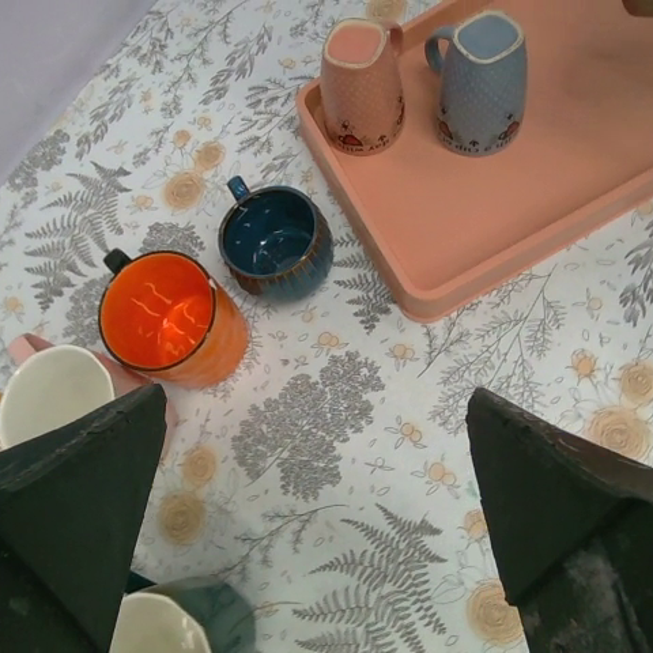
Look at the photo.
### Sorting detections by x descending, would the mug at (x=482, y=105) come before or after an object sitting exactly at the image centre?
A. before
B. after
A. before

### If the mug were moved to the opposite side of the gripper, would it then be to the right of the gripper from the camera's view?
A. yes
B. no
B. no

